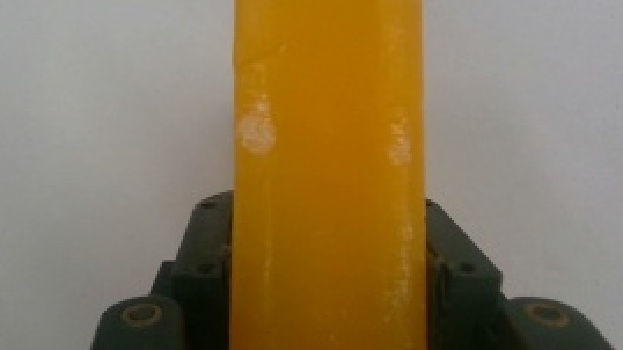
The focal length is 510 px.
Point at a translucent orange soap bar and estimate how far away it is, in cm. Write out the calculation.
Pixel: (327, 283)
Edges: (235, 212), (422, 212)
Apparent size = 422 − 235 = 187 px
Physical size ≈ 2.9 cm
Depth = focal length × physical size / apparent size = 510 × 2.9 / 187 = 7.9 cm
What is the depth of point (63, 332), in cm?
15.2
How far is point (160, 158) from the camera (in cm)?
15.9
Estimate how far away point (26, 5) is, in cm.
16.6
